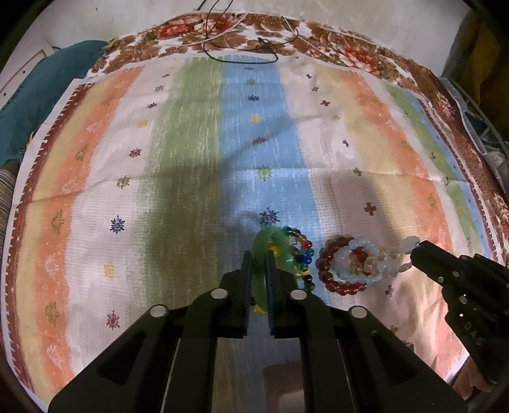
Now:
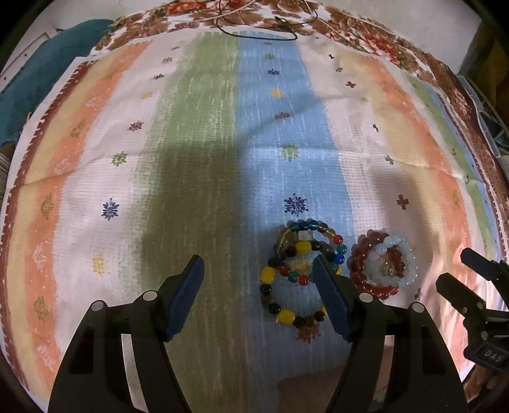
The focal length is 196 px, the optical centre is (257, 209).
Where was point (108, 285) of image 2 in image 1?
[118, 287]
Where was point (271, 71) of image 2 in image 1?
[251, 97]
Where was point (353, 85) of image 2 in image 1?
[327, 103]
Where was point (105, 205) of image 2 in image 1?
[113, 221]
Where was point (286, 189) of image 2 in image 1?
[262, 205]
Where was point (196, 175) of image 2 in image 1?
[187, 196]
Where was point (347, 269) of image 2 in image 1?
[316, 269]
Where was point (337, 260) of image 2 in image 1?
[306, 261]
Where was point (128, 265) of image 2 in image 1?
[134, 270]
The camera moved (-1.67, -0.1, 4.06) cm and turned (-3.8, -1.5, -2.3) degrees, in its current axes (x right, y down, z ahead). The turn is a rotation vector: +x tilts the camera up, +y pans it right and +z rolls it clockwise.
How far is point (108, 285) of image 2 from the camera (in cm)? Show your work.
In image 1: (118, 287)
Lens distortion: too large to triangulate
Depth ~ 13.0 cm
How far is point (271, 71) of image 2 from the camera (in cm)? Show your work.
In image 1: (251, 97)
Lens distortion: too large to triangulate
Depth ~ 25.7 cm
